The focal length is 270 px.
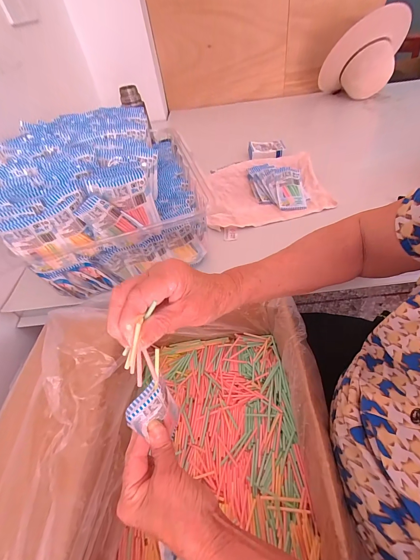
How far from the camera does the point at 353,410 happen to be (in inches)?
10.72

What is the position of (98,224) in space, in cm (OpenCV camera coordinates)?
(-16.2, -7.9, 41.7)

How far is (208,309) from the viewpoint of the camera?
26.0 centimetres

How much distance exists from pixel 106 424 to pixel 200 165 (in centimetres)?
141.8

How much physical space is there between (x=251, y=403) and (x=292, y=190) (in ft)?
1.566

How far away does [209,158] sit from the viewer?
1496mm

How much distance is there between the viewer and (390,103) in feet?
3.695

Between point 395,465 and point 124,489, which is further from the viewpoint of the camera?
point 124,489

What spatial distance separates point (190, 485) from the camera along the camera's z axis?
243 millimetres

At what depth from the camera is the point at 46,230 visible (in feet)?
1.319

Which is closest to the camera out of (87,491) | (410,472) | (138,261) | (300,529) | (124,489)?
(410,472)

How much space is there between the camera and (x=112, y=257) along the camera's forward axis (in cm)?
46.7

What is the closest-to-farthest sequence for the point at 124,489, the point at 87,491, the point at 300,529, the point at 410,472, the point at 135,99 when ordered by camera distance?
the point at 410,472 < the point at 124,489 < the point at 87,491 < the point at 300,529 < the point at 135,99

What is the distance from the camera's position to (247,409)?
0.437 m

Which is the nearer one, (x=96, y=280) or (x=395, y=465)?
(x=395, y=465)

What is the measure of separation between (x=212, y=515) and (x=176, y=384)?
0.836ft

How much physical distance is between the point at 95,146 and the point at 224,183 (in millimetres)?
299

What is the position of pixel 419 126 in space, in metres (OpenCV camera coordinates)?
(0.934, -0.674, 1.202)

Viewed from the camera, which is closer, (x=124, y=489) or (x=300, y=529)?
(x=124, y=489)

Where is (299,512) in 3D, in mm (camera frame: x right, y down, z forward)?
(116, 301, 322)

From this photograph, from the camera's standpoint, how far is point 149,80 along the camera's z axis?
49.49 inches

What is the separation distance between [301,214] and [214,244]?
217 mm

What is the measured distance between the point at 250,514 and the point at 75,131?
72.3 centimetres
